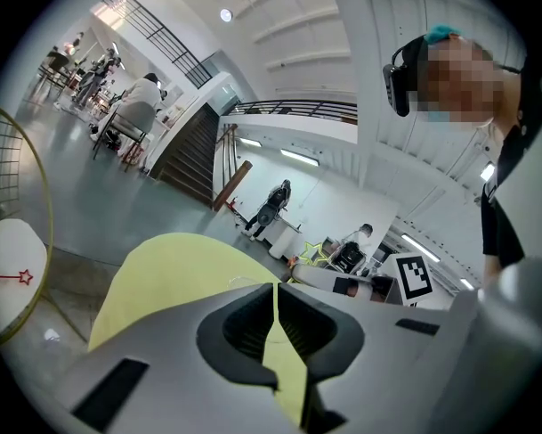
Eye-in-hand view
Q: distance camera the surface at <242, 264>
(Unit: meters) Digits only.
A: 0.50
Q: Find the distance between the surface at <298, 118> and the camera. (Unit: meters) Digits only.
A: 2.47
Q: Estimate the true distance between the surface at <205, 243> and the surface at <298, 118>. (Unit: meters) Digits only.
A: 3.11
